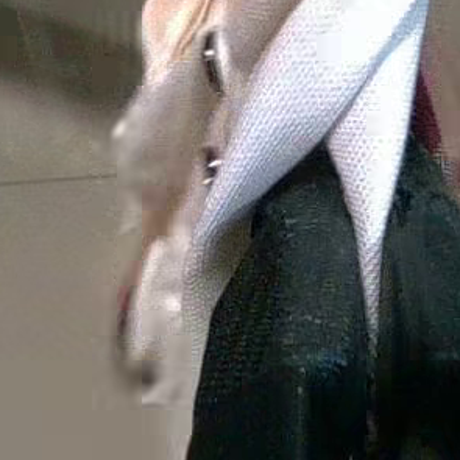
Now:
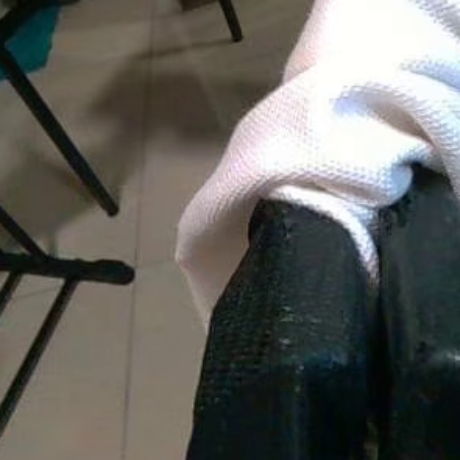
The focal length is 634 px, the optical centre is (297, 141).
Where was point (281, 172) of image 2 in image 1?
moved
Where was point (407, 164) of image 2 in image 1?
moved
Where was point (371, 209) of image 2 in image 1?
moved
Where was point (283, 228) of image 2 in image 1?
on the gripper
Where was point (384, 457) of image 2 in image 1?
on the gripper
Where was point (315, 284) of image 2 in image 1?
on the gripper
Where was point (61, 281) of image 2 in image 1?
out of view
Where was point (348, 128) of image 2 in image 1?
moved
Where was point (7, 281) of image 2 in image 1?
out of view
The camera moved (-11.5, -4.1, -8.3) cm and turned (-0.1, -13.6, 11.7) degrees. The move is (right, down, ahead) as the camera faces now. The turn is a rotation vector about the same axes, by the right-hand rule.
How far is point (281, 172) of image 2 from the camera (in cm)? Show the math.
Match in image 1: it moved, so can't triangulate
Depth: about 7.4 cm
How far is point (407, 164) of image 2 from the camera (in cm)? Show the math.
Match in image 1: it moved, so can't triangulate
Depth: about 8.0 cm
